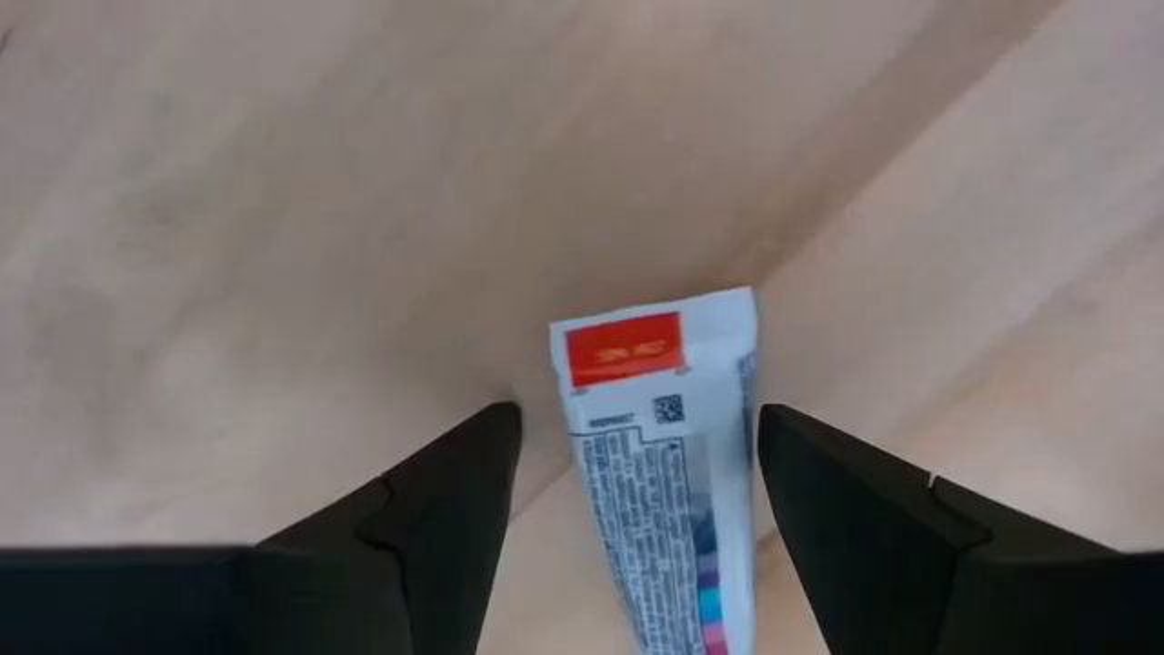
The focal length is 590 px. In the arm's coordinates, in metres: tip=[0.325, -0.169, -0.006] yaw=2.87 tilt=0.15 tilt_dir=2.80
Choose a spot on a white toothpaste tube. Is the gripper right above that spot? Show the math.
White toothpaste tube: at (652, 361)
Where the gripper would land: (641, 435)
Error right in the picture ≈ -0.001 m
Error up in the picture ≈ 0.019 m
Picture right, in the arm's axes = (cos(yaw), sin(yaw)) = (cos(2.87), sin(2.87)) = (-0.963, 0.268)
Picture up, in the arm's axes = (-sin(yaw), cos(yaw)) = (-0.268, -0.963)
Move = error right × picture right + error up × picture up = -0.001 × (-0.963, 0.268) + 0.019 × (-0.268, -0.963) = (-0.004, -0.019) m
New position = tip + move = (0.325, -0.169) + (-0.004, -0.019) = (0.321, -0.188) m
Length of the move = √((-0.004)² + (-0.019)²) = 0.019 m
Lined up (within 0.02 m)? 0.019 < 0.02, so yes
